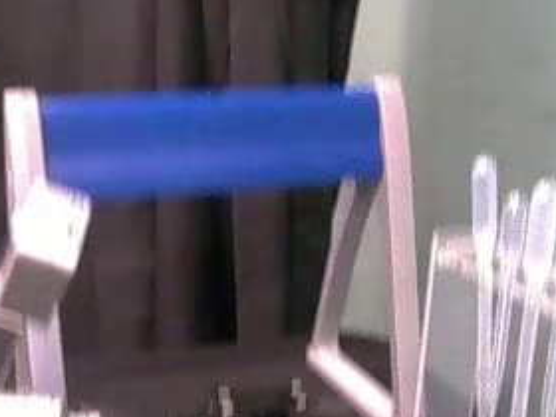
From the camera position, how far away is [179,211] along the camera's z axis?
1.034 metres

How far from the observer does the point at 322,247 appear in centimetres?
95.9

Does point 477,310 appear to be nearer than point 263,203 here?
Yes

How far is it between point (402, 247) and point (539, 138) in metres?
0.480

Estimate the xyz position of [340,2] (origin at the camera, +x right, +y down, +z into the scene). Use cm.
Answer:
(8.0, -27.4, 109.0)

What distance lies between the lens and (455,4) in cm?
117.4

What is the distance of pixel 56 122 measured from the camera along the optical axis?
49.9 cm

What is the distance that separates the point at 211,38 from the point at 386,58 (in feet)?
1.450

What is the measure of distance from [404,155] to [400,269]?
86 millimetres

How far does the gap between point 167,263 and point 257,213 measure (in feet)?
0.630

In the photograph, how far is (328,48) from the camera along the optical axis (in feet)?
3.100

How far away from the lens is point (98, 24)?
1078 millimetres

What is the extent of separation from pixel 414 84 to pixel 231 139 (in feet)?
2.540

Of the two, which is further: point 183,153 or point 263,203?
point 263,203

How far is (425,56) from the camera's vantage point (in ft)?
4.102

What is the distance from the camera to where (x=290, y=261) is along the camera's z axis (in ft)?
3.104

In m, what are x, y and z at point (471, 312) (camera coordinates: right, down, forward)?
(0.128, 0.071, 0.545)

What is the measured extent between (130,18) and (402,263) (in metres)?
0.603

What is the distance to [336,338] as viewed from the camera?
0.707 metres

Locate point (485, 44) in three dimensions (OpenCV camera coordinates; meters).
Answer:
(0.274, -0.219, 1.116)
